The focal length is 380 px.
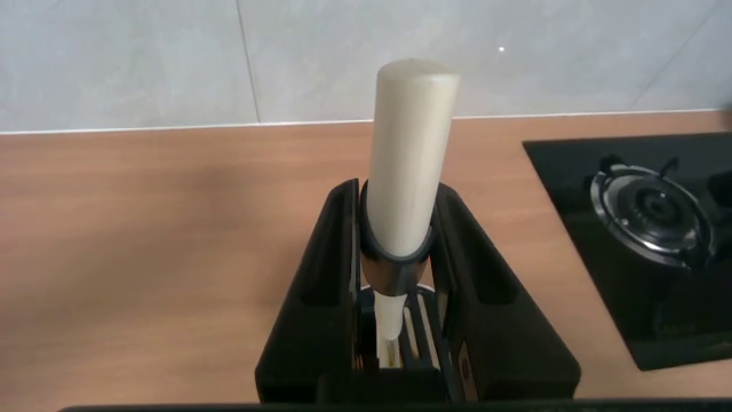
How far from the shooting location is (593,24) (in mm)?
633

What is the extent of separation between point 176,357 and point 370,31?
542mm

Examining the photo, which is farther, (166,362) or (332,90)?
(332,90)

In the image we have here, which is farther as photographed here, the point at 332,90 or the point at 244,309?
the point at 332,90

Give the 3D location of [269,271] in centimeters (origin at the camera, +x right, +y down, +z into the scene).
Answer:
(-14.2, 8.9, 54.3)

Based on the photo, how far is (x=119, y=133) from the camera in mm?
641

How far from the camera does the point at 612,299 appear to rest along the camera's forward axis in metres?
0.530

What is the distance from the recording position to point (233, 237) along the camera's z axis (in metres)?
0.565

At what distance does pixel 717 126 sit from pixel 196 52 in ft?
3.449

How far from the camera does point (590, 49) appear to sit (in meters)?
0.672

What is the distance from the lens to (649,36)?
0.669 metres

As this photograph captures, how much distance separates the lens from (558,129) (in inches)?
28.80

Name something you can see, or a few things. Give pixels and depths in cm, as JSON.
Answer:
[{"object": "burner", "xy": [652, 212], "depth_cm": 61.0}]

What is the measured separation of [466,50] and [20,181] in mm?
745

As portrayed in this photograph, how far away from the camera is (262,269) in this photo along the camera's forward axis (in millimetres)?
543

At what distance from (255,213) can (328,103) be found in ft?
0.808

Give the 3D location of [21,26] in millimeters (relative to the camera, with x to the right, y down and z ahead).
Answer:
(-483, -257, 512)
